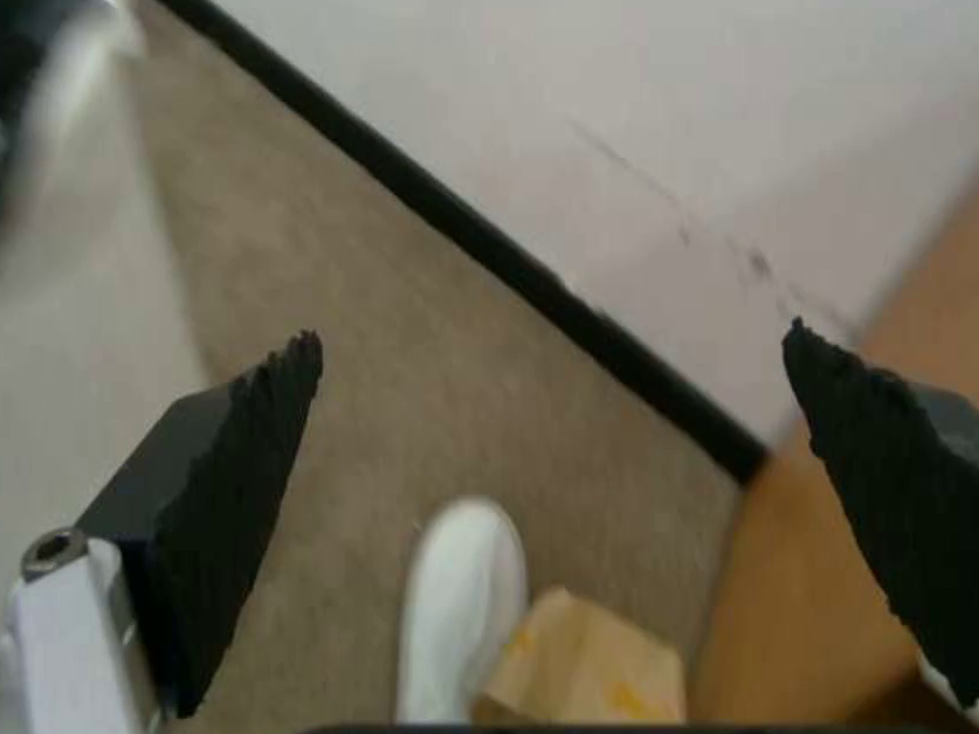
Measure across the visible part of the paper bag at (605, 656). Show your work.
Real size ≈ 15.0 cm
Opposite edges: (502, 656), (677, 656)
Size in the image = 677 - 502 = 175 px
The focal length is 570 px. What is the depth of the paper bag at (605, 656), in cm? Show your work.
Depth = focal length · real size / size in the image = 570 · 15.0 / 175 = 48.9 cm
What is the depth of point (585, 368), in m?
0.743
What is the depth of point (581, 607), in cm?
47.2
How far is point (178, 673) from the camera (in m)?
0.075
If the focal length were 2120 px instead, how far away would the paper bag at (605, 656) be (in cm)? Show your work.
Depth = focal length · real size / size in the image = 2120 · 15.0 / 175 = 181.7 cm
